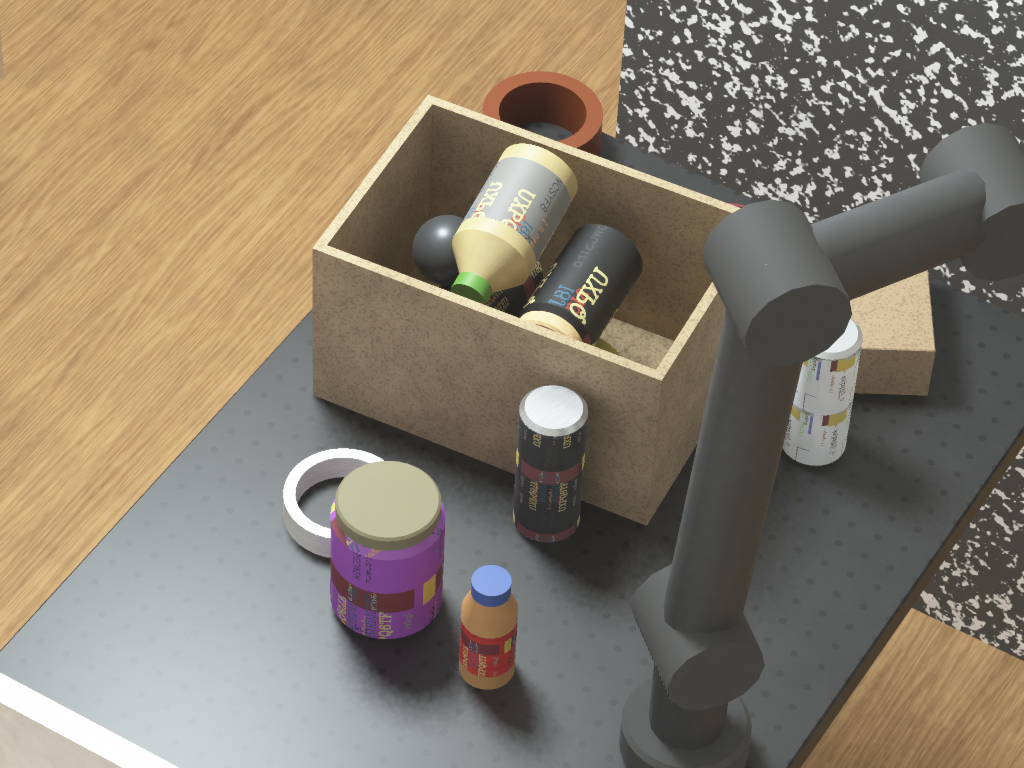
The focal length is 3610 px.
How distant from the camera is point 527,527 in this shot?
2838 mm

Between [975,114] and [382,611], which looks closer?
[382,611]

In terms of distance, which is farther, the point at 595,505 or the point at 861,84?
the point at 861,84

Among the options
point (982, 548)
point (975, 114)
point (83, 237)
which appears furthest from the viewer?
point (83, 237)

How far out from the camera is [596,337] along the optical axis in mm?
2847

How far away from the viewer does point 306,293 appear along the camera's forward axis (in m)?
4.017

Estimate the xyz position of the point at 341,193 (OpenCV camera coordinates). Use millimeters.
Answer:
(-195, -218, 4127)

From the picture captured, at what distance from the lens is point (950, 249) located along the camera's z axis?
2.436m

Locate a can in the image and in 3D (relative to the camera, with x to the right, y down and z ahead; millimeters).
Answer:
(550,463), at (30, 61, 2775)

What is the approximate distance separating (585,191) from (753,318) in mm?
629

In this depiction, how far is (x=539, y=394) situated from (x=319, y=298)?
0.681 feet

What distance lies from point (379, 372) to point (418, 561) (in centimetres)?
22.8

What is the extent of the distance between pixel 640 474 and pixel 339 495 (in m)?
0.256

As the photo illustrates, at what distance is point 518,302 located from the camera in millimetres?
2938

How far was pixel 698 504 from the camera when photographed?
2.492m

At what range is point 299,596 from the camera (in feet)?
9.197

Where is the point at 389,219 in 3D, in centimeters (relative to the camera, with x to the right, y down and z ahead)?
(-10.0, -13.4, 294.2)

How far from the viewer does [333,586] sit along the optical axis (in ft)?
9.079
